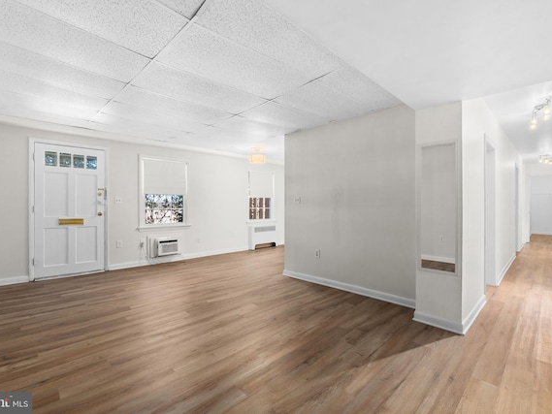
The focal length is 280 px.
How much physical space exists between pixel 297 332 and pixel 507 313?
2.53 meters

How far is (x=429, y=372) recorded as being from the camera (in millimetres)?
2141

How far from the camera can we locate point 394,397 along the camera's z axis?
1879mm

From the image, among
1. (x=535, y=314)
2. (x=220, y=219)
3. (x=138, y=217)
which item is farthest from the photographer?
(x=220, y=219)

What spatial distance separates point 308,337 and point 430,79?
2559mm

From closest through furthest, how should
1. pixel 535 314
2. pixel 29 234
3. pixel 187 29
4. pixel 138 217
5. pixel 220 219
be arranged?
1. pixel 187 29
2. pixel 535 314
3. pixel 29 234
4. pixel 138 217
5. pixel 220 219

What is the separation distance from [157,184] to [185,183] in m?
0.65

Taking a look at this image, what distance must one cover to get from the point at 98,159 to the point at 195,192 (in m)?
2.09

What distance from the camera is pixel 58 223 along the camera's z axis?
15.9ft

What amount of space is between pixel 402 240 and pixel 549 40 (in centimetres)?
238

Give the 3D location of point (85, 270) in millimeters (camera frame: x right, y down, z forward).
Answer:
(-3509, 1164, 5134)

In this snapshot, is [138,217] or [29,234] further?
[138,217]

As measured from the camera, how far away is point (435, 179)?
2962 mm

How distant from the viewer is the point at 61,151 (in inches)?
194

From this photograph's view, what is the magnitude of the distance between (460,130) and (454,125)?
8 centimetres

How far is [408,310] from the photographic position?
335 cm

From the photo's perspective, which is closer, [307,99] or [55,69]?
[55,69]

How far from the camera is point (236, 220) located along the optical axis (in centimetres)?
760

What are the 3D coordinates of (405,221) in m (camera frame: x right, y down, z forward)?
(1.65, 0.19, 3.57)

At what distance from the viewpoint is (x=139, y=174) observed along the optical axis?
229 inches

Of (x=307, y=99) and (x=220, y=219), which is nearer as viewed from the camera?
(x=307, y=99)

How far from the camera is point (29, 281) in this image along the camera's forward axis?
181 inches

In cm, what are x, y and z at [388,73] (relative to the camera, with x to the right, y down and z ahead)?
(90, -107, 222)
